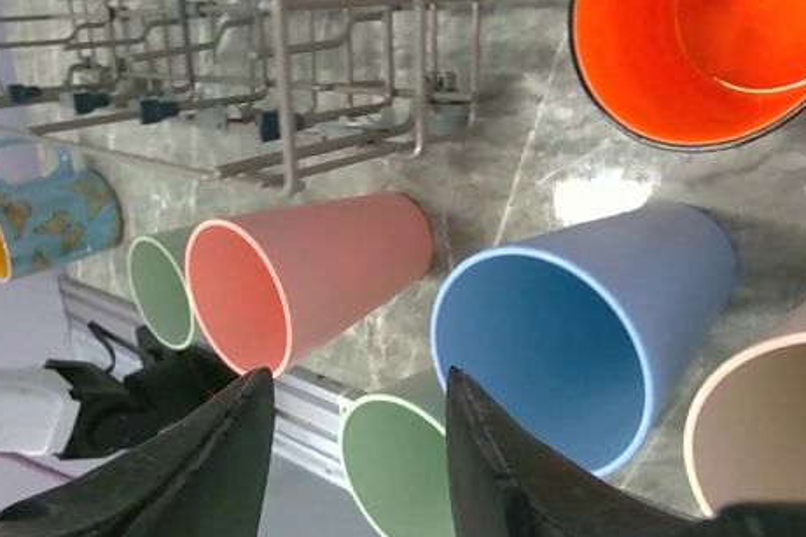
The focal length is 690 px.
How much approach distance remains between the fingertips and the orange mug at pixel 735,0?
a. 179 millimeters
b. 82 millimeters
a. 179 millimeters
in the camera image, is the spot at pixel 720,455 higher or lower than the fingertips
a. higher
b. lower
b. lower
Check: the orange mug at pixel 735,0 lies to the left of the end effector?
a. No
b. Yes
a. No
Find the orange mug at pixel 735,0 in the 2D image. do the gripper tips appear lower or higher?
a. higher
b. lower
b. lower
